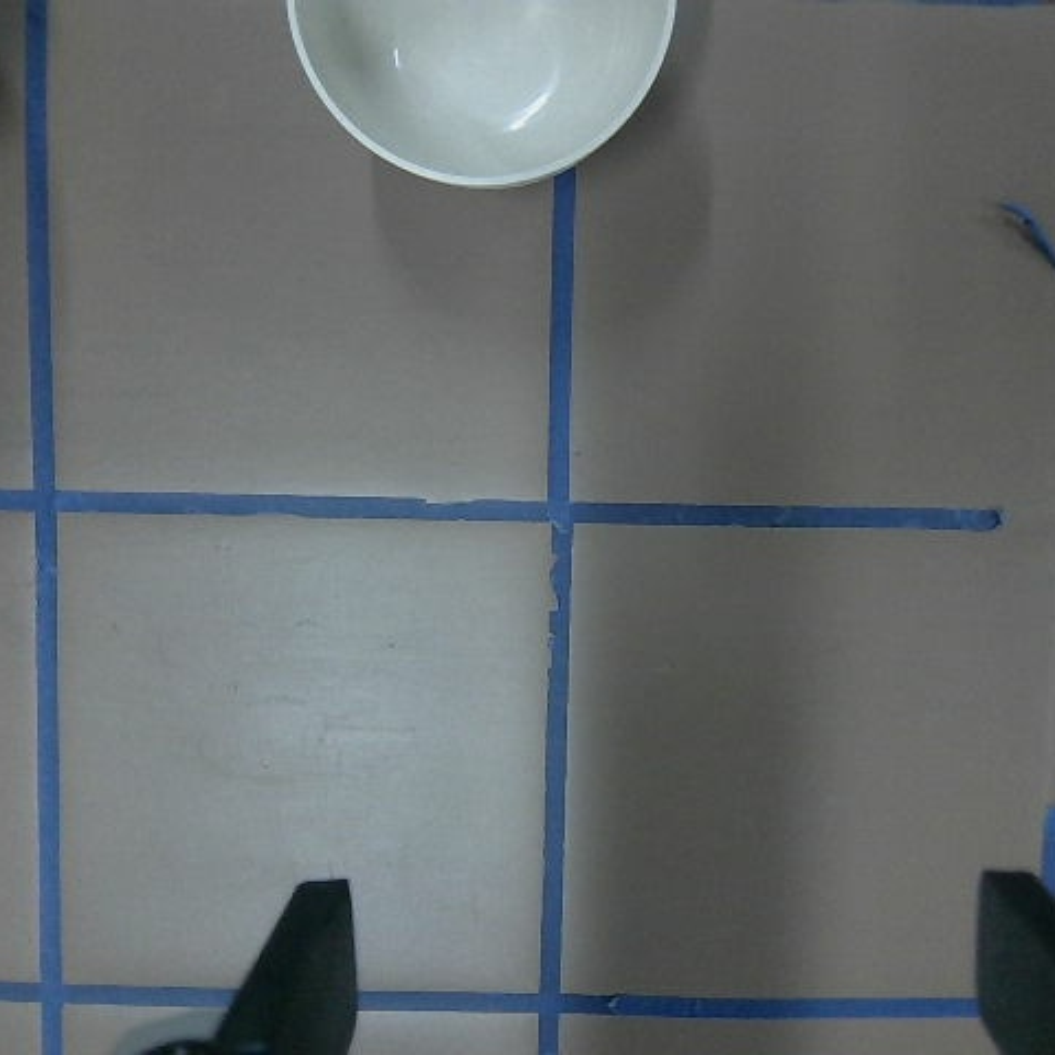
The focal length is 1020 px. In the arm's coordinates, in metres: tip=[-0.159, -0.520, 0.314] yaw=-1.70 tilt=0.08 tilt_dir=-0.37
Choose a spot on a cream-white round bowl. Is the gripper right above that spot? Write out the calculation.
Cream-white round bowl: pixel (473, 93)
Spot straight below the gripper: (598, 631)
Error right in the image ≈ -0.051 m
Error up in the image ≈ 0.245 m
Image right, in the arm's axes = (cos(yaw), sin(yaw)) = (cos(-1.70), sin(-1.70)) = (-0.129, -0.992)
Image up, in the arm's axes = (-sin(yaw), cos(yaw)) = (0.992, -0.129)
Move = error right · image right + error up · image up = -0.051 · (-0.129, -0.992) + 0.245 · (0.992, -0.129) = (0.250, 0.019) m
Target = tip + move = (-0.159, -0.520) + (0.250, 0.019) = (0.091, -0.501) m
Length of the move = √(0.250² + 0.019²) = 0.251 m
Lined up (within 0.02 m)? 0.251 ≥ 0.02, so no
